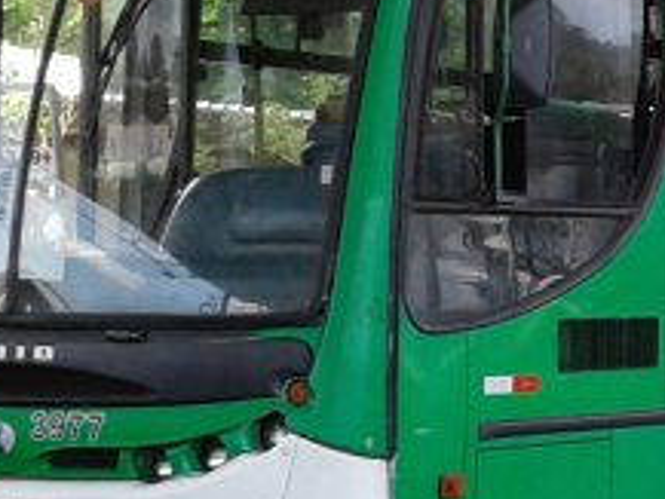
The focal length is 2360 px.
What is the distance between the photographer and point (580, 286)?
767 centimetres

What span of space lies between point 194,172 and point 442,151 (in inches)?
29.7

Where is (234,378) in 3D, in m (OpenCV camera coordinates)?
(-0.28, 0.38, 7.00)

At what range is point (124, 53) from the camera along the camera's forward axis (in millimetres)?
7426

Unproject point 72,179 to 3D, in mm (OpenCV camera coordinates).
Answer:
(-797, -219, 7405)

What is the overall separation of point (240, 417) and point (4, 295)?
93cm

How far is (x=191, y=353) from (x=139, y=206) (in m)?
0.52

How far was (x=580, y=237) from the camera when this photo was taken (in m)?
7.70

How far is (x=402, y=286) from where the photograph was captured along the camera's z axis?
705cm

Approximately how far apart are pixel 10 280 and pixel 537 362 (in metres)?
1.66

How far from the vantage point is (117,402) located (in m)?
7.16

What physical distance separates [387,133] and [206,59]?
68 centimetres

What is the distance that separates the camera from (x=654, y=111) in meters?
8.06

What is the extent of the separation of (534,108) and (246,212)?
3.30ft

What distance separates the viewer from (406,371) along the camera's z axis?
23.1 feet

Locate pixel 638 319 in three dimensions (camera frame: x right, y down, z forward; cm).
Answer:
(103, 24, 793)

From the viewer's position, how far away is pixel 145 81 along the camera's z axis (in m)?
7.41

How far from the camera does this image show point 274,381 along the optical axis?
274 inches
